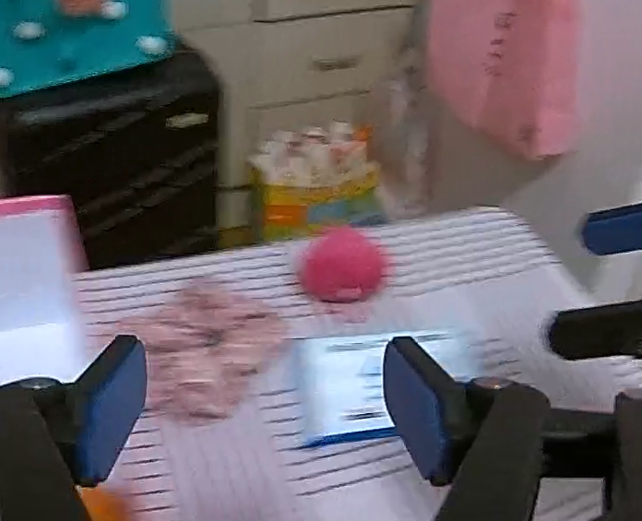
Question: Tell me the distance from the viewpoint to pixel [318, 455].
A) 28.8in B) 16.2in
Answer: B

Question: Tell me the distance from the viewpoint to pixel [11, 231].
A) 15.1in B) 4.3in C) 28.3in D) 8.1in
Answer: A

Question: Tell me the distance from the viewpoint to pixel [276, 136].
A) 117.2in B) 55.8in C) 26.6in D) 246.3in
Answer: B

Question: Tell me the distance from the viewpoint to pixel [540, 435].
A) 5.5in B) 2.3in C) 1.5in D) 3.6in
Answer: D

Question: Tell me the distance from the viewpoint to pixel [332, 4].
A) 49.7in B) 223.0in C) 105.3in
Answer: A

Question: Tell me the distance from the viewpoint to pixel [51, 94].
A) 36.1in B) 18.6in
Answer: A

